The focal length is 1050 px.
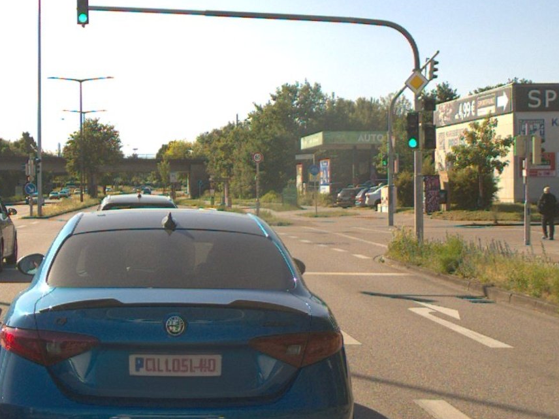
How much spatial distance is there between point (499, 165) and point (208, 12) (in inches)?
1285

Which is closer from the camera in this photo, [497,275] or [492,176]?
[497,275]

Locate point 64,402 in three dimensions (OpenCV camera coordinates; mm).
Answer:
(-947, 811, 4590)

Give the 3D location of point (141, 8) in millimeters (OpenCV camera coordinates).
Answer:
(-3232, -4500, 24438)

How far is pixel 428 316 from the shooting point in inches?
548

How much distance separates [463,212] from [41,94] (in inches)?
970

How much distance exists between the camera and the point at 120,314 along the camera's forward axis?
4597 millimetres

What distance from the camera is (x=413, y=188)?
6370cm

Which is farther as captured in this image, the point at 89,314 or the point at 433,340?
the point at 433,340

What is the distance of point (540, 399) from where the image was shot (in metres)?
8.42

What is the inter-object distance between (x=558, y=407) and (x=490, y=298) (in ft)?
28.7

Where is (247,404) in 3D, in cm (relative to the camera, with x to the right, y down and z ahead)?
(-14, 81, 465)

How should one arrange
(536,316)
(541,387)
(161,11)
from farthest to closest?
(161,11) → (536,316) → (541,387)

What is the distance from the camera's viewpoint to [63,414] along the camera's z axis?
4.54 meters

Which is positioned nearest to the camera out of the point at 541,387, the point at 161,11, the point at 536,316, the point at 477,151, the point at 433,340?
the point at 541,387

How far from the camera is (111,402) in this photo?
4.60 metres

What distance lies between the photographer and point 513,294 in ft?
54.0

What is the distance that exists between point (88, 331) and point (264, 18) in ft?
68.2

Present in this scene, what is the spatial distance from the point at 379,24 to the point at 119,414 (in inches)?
842

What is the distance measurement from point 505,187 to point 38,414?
182 feet

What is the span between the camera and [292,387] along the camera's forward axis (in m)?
4.75

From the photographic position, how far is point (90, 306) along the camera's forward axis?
15.2 feet

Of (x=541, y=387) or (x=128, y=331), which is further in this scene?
(x=541, y=387)
